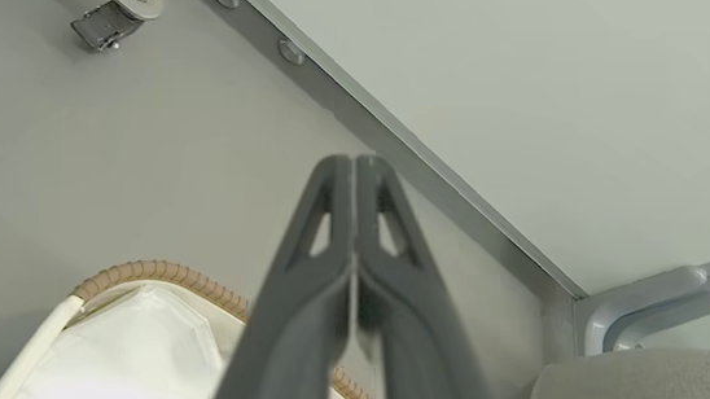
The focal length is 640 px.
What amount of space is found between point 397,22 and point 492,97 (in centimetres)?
14.1

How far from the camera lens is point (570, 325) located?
37.27 inches

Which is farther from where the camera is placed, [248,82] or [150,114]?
[248,82]

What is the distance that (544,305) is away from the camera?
39.24 inches

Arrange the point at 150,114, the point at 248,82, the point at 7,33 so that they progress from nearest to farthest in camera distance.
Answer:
the point at 7,33 → the point at 150,114 → the point at 248,82

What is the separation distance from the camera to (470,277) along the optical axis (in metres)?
0.888

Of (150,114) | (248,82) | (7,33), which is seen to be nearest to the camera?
(7,33)

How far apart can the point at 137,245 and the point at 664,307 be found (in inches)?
28.65

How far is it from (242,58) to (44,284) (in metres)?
0.351

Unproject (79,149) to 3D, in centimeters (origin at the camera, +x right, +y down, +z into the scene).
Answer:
(-24.0, -4.4, 54.4)

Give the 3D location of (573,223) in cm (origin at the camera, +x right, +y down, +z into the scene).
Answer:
(28.4, 2.9, 83.3)

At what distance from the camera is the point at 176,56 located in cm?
65.5

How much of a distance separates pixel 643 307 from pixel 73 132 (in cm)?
77.5

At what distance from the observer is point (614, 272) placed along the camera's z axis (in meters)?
0.888

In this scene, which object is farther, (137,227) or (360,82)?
(360,82)

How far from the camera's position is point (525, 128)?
28.87 inches

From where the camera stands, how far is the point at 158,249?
1.845 ft

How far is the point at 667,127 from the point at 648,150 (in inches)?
1.51

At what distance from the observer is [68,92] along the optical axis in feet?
1.812

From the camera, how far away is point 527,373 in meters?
0.899

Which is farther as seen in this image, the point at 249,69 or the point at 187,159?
the point at 249,69

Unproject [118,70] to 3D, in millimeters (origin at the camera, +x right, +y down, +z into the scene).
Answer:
(-228, -126, 598)

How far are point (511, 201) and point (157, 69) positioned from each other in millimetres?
469
